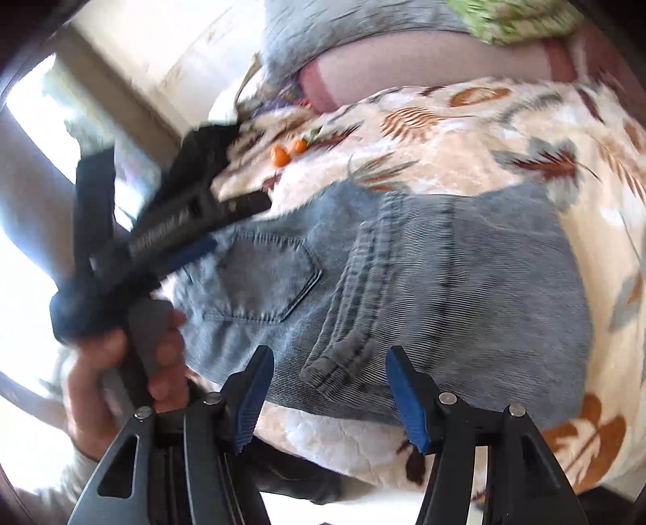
(1) Camera-to-jeans at (444, 291) range? (in cm)
Solution: approximately 15.5 centimetres
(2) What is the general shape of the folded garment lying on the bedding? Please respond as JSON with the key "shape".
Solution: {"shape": "roughly rectangular"}
(3) What distance separates pixel (321, 280) from the jeans at (444, 291)? (in cm)
Solution: approximately 11.2 centimetres
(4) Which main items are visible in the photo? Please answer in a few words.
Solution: Folded denim garment, leaf-patterned bedding, pillows, hand, black grippers
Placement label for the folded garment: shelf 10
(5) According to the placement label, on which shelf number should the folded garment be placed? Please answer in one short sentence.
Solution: The folded garment should be placed on shelf 10.
(6) distance from camera to pixel (195, 134)? (in cm)
Solution: approximately 58.4 centimetres
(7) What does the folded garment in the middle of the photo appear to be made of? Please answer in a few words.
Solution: Denim fabric
(8) Determine whether pixel (383, 245) or pixel (303, 131) is closer to the camera.
Solution: pixel (383, 245)
